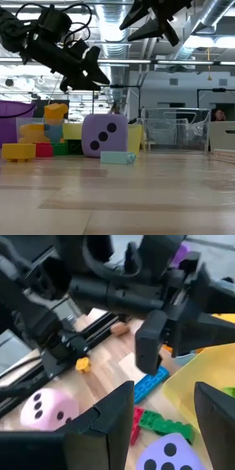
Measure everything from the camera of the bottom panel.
Seen from the camera, of point <187, 286> and point <124, 392> the further one is point <187, 286>.
The distance between the camera and point <186, 369> comes out to 0.351 metres.
Seen from the camera, point <166, 263> lies at a depth of 0.198 metres.
